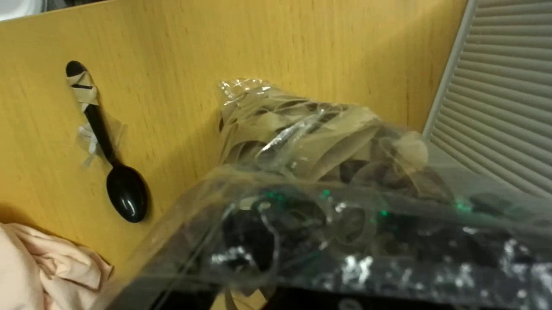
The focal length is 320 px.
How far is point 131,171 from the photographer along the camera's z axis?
1.004 ft

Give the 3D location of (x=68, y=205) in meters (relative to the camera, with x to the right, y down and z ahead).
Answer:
(-0.214, 0.053, 0.328)

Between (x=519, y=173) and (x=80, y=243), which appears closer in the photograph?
(x=519, y=173)

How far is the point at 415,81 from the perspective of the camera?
0.889 feet

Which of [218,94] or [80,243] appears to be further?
[80,243]

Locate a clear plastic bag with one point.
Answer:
(234,88)

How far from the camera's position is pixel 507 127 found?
0.19 metres

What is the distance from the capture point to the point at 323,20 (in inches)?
10.23

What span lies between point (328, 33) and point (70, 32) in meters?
0.22

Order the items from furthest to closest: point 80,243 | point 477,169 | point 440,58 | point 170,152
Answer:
point 80,243 → point 170,152 → point 440,58 → point 477,169

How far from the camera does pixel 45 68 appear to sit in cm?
28.2

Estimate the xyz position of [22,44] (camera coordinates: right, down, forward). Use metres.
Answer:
(-0.220, -0.097, 0.276)

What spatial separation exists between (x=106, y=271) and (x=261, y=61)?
0.911 ft

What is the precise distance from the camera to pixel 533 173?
16.5cm

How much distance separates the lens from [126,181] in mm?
303

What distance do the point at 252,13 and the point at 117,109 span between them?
0.492 ft

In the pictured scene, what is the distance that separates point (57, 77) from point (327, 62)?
0.24 meters

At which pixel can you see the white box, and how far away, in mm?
(495,98), 200 mm

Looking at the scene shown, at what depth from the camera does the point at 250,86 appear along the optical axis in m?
0.28
